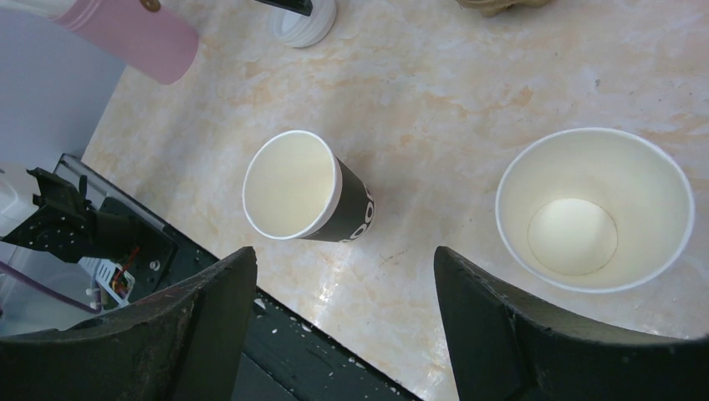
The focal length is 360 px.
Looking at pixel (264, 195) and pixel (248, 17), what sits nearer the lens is pixel (264, 195).
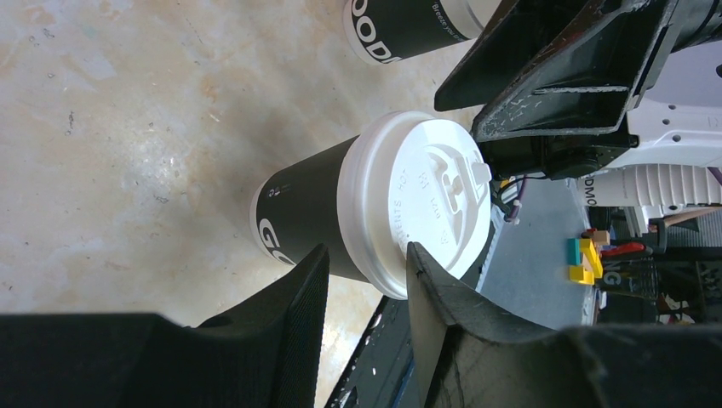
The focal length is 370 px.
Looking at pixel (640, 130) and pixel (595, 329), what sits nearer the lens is pixel (595, 329).
